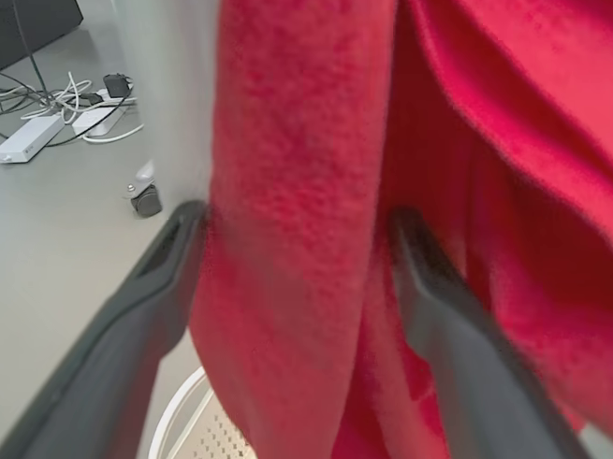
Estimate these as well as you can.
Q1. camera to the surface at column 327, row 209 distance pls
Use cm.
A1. The estimated depth of the surface at column 327, row 209 from the camera is 8.8 centimeters.

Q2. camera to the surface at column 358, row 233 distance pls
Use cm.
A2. The estimated depth of the surface at column 358, row 233 from the camera is 8.7 centimeters.

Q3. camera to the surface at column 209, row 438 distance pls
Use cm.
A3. The estimated depth of the surface at column 209, row 438 from the camera is 46.5 centimeters.

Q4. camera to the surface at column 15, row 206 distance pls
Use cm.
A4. The estimated depth of the surface at column 15, row 206 from the camera is 97.2 centimeters.

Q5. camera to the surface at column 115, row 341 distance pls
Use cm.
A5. The estimated depth of the surface at column 115, row 341 from the camera is 7.0 centimeters.

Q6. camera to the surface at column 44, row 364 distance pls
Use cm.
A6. The estimated depth of the surface at column 44, row 364 from the camera is 66.8 centimeters.

